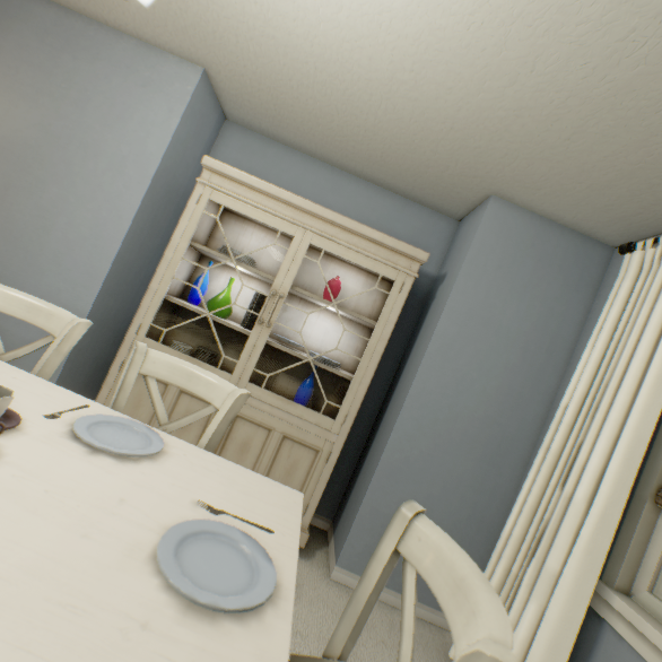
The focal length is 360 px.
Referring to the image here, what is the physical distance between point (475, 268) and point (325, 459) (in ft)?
4.83

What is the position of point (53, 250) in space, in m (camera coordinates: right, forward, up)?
(-1.67, 2.13, 0.49)

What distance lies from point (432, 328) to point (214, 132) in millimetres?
2111

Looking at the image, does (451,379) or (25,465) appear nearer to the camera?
(25,465)

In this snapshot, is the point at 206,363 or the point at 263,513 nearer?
the point at 263,513

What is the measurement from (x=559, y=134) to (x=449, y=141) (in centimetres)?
53

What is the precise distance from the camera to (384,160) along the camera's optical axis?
2365 mm

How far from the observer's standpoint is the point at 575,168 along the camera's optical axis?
5.74 ft

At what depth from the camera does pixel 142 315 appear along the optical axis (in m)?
2.16

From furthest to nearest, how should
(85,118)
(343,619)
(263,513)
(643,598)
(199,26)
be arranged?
(85,118) → (199,26) → (643,598) → (263,513) → (343,619)

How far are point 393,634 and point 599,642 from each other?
0.95 meters

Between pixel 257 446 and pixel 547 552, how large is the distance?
4.97 feet

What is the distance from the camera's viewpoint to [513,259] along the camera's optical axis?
2234mm

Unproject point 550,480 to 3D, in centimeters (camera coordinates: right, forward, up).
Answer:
(101, 171, -69)

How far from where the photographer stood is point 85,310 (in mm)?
2131

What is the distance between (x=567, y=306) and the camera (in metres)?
2.24

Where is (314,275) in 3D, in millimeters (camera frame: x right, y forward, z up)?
(-121, 2599, 407)

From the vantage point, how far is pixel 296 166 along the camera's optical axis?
2717 millimetres

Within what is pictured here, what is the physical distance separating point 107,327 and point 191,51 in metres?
1.78

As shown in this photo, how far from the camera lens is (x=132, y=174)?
7.07 ft

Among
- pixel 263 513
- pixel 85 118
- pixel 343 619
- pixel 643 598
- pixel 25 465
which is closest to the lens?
pixel 25 465

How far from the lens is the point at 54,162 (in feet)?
7.02

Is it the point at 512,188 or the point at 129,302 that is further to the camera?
the point at 129,302
